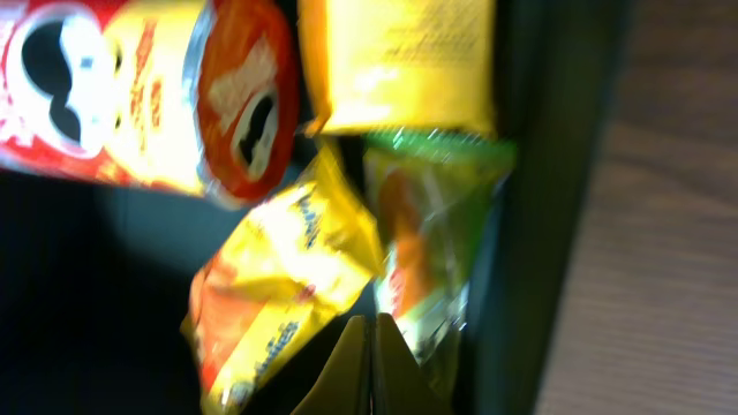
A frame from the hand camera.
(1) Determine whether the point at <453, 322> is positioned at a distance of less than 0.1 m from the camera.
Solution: No.
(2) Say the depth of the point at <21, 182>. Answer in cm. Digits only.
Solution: 15.1
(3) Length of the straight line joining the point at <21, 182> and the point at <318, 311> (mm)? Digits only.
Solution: 134
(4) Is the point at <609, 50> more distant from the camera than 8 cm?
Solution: Yes.
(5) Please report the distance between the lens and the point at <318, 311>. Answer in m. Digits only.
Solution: 0.129
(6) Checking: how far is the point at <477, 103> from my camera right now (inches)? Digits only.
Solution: 5.0
